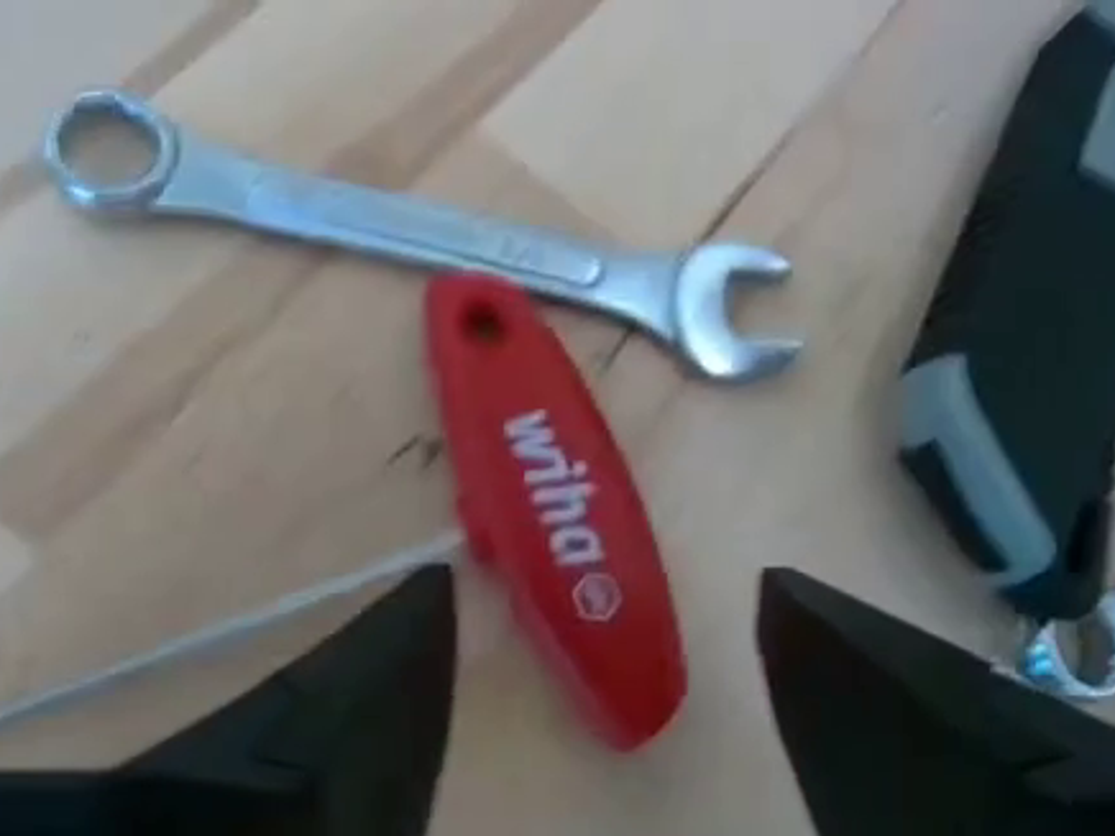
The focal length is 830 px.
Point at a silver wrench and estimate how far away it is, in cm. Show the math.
Pixel: (395, 218)
Opposite edges: (45, 146), (731, 311)
Apparent span = sqrt((731 - 45)^2 + (311 - 146)^2) = 706 px
True span ≈ 11.8 cm
Distance from the camera = focal length * true span / apparent span = 830 * 11.8 / 706 = 13.9 cm
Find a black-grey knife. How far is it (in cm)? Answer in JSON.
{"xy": [1034, 331], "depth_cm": 13.2}
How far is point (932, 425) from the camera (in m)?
0.131
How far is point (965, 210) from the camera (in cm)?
16.0
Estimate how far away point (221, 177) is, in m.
0.138
